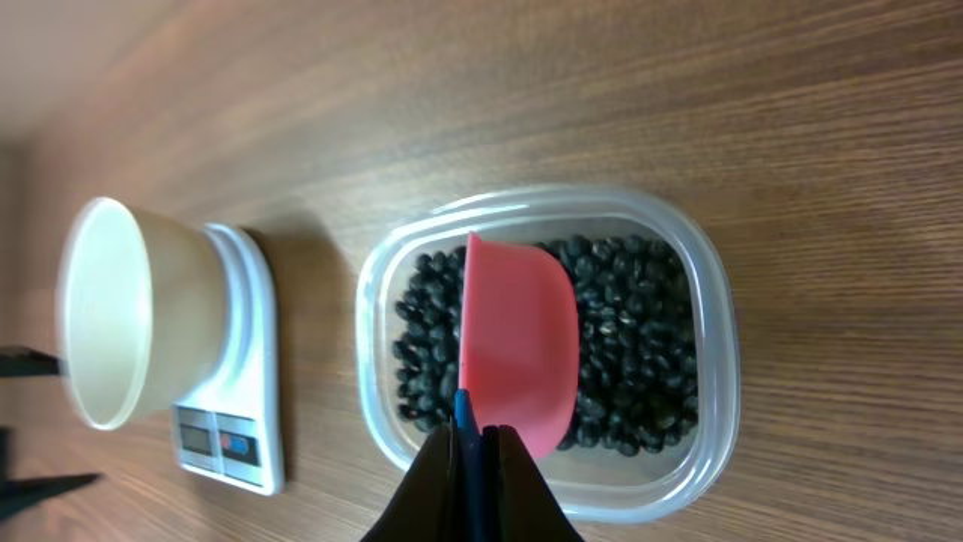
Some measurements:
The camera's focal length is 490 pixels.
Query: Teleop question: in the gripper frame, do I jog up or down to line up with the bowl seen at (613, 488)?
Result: down
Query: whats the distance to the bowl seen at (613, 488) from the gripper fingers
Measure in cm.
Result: 9.9 centimetres
